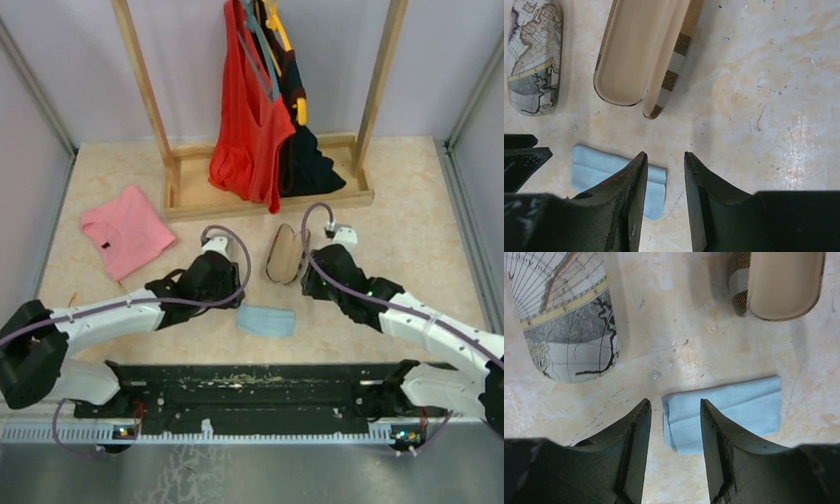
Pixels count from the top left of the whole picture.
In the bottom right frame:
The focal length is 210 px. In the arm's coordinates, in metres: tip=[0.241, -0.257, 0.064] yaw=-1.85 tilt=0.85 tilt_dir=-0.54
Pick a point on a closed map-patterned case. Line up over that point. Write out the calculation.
Closed map-patterned case: pixel (567, 315)
Spot straight below the gripper: (661, 395)
Error right in the picture ≈ -0.073 m
Error up in the picture ≈ 0.061 m
Picture right, in the arm's axes = (cos(yaw), sin(yaw)) = (cos(-1.85), sin(-1.85)) = (-0.276, -0.961)
Picture up, in the arm's axes = (-sin(yaw), cos(yaw)) = (0.961, -0.276)
Move = error right × picture right + error up × picture up = -0.073 × (-0.276, -0.961) + 0.061 × (0.961, -0.276) = (0.079, 0.053) m
Goal = tip + move = (0.241, -0.257) + (0.079, 0.053) = (0.320, -0.204) m
Length of the move = √(0.079² + 0.053²) = 0.095 m
Lined up before moving (within 0.02 m)? 0.095 ≥ 0.02, so no
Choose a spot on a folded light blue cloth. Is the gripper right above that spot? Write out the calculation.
Folded light blue cloth: pixel (730, 409)
Spot straight below the gripper: (661, 395)
Error right in the picture ≈ 0.075 m
Error up in the picture ≈ -0.018 m
Picture right, in the arm's axes = (cos(yaw), sin(yaw)) = (cos(-1.85), sin(-1.85)) = (-0.276, -0.961)
Picture up, in the arm's axes = (-sin(yaw), cos(yaw)) = (0.961, -0.276)
Move = error right × picture right + error up × picture up = 0.075 × (-0.276, -0.961) + (-0.018) × (0.961, -0.276) = (-0.038, -0.067) m
Goal = tip + move = (0.241, -0.257) + (-0.038, -0.067) = (0.203, -0.324) m
Length of the move = √((-0.038)² + (-0.067)²) = 0.077 m
Lined up (within 0.02 m)? 0.077 ≥ 0.02, so no
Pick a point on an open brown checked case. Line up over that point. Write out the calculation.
Open brown checked case: pixel (782, 283)
Spot straight below the gripper: (661, 395)
Error right in the picture ≈ 0.108 m
Error up in the picture ≈ 0.106 m
Picture right, in the arm's axes = (cos(yaw), sin(yaw)) = (cos(-1.85), sin(-1.85)) = (-0.276, -0.961)
Picture up, in the arm's axes = (-sin(yaw), cos(yaw)) = (0.961, -0.276)
Move = error right × picture right + error up × picture up = 0.108 × (-0.276, -0.961) + 0.106 × (0.961, -0.276) = (0.072, -0.133) m
Goal = tip + move = (0.241, -0.257) + (0.072, -0.133) = (0.313, -0.390) m
Length of the move = √(0.072² + (-0.133)²) = 0.151 m
Lined up before moving (within 0.02 m)? 0.151 ≥ 0.02, so no
